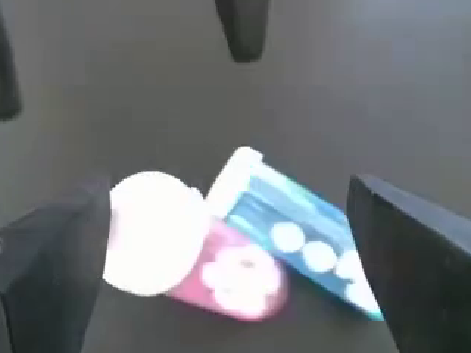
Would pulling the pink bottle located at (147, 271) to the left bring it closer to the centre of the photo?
no

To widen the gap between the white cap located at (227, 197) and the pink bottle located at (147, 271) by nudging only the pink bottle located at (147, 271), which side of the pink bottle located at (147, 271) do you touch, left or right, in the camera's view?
right

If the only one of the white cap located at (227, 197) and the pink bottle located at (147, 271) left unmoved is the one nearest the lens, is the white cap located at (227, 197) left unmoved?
no

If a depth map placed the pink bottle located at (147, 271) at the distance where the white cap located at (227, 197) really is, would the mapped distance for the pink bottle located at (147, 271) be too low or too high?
too high

